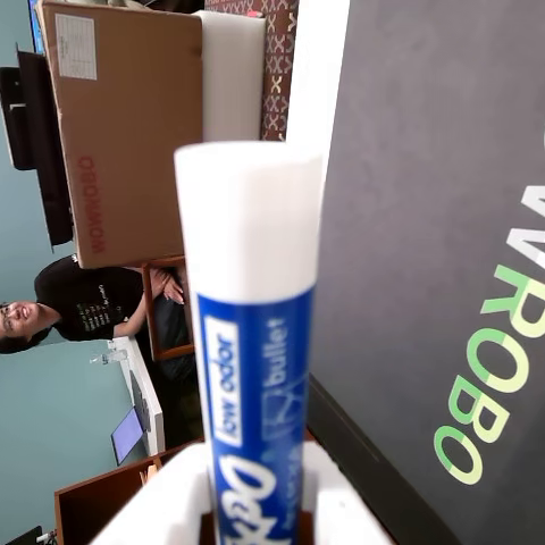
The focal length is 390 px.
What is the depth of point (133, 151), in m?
0.64
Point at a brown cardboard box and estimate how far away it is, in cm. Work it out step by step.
Location: (125, 65)
Edges: (60, 134), (201, 134)
Size in pixels = 201 - 60 = 141 px
Physical size ≈ 21.3 cm
Distance from the camera = focal length * physical size / size in pixels = 390 * 21.3 / 141 = 58.9 cm
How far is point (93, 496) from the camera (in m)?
1.31
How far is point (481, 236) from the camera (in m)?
0.24
